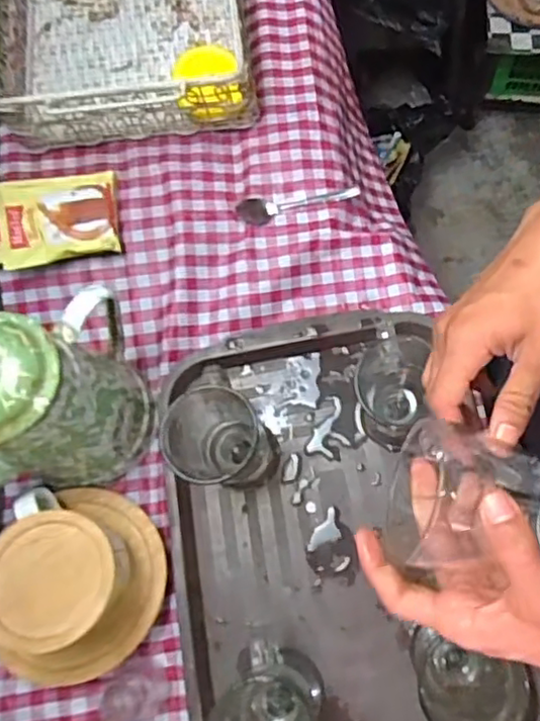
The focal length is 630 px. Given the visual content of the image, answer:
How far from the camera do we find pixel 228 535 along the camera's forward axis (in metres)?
0.620

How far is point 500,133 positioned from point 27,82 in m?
1.123

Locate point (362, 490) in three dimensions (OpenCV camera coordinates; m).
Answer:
(0.094, 0.124, 0.615)

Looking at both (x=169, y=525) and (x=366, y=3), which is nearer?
(x=169, y=525)

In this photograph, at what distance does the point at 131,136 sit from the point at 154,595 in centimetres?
45.9

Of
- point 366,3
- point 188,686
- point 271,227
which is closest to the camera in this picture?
point 188,686

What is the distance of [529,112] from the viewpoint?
1.450 meters

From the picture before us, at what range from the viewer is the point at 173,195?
26.61 inches

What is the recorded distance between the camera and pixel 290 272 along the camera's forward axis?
65.7 centimetres

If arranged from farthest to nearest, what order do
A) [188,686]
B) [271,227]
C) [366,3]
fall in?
[366,3] > [271,227] > [188,686]

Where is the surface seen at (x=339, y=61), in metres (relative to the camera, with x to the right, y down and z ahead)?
(0.088, -0.368, 0.744)

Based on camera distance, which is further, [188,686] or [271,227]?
[271,227]

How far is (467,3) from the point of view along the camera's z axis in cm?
114.9

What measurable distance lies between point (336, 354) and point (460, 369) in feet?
1.007

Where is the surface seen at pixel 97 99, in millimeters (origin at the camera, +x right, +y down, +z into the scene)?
(-159, -254, 630)

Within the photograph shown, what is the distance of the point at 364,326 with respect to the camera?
2.091ft

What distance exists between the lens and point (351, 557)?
0.602 metres

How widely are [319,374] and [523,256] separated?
32.8 cm

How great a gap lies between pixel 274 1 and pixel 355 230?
30.2cm

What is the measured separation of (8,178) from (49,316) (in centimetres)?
15.0

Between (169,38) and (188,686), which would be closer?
(188,686)

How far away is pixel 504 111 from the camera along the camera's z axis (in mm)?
1451

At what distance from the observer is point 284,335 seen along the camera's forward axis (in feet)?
2.124
